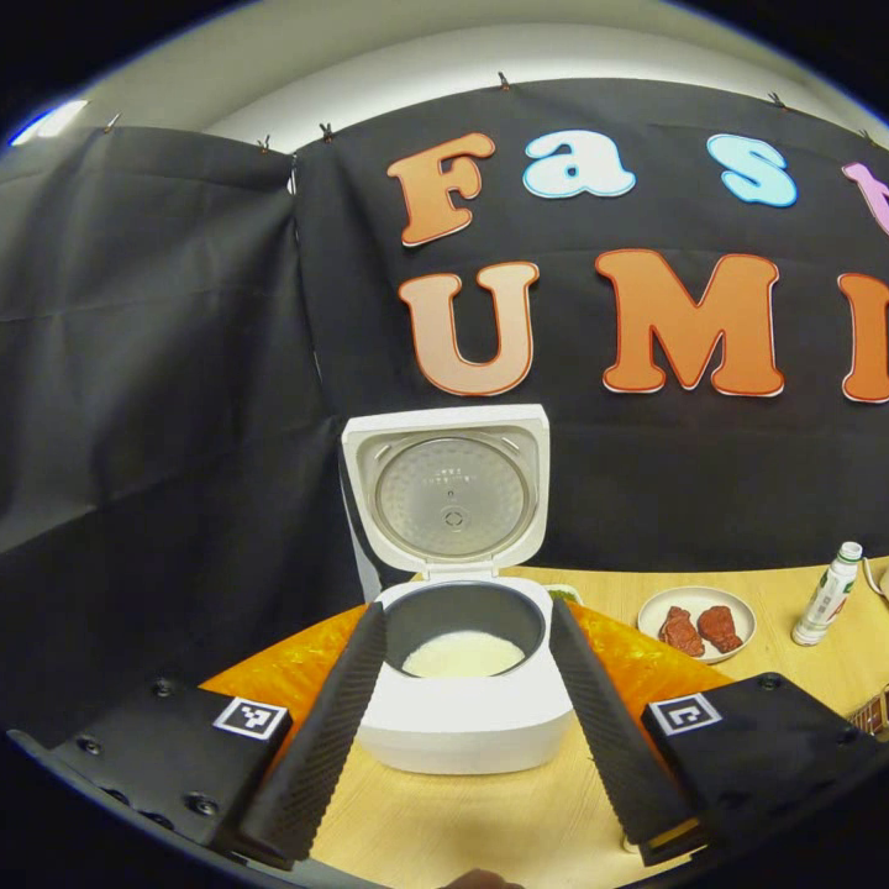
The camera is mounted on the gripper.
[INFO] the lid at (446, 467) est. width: 235 mm
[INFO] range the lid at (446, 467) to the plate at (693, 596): 503 mm
